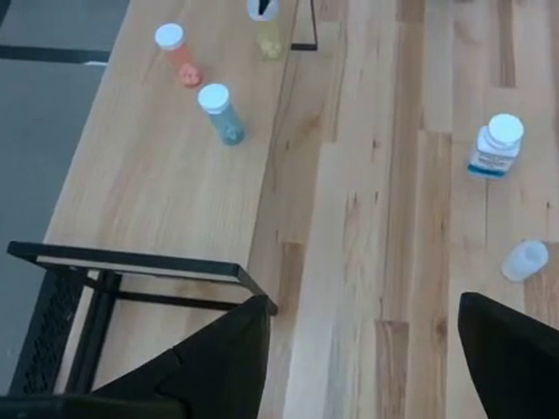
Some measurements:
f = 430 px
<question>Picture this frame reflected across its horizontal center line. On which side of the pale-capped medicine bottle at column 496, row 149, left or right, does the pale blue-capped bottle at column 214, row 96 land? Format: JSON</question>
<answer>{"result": "left"}</answer>
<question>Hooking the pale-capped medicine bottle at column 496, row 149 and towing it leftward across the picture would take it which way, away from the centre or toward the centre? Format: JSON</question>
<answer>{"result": "toward the centre"}</answer>
